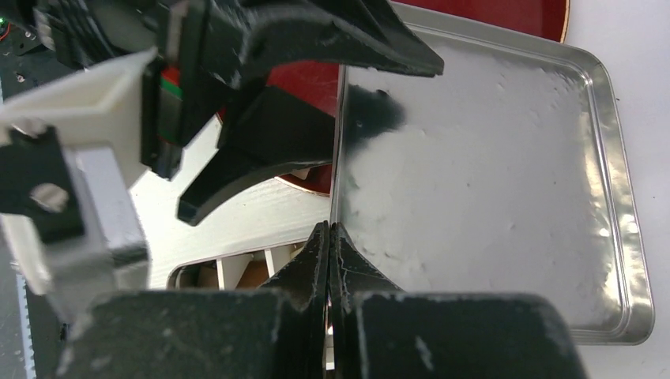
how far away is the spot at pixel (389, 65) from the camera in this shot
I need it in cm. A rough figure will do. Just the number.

15

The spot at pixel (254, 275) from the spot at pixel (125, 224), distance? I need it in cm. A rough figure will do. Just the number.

21

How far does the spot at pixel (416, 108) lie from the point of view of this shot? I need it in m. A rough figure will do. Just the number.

0.20

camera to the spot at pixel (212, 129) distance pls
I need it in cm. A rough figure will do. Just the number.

34

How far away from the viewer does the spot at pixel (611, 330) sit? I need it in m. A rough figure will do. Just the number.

0.19

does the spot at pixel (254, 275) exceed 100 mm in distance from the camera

yes

